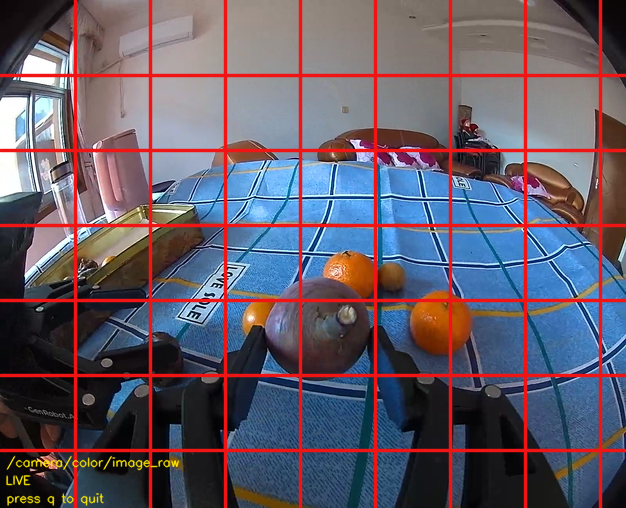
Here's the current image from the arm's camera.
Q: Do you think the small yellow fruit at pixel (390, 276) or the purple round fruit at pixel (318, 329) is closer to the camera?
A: The purple round fruit
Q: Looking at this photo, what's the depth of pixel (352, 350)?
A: 9.9 centimetres
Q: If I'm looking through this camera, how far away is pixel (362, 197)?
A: 37.3 centimetres
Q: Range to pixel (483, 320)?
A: 16.8 centimetres
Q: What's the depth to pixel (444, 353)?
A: 14.1 centimetres
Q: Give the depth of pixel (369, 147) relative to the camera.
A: 223.5 centimetres
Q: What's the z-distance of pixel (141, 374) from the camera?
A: 9.9 centimetres
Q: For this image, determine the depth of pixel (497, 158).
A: 272.5 centimetres
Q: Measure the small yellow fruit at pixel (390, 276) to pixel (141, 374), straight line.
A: 19.5 centimetres
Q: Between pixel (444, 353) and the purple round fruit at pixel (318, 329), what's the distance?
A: 10.4 centimetres
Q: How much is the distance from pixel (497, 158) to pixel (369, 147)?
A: 246.5 centimetres
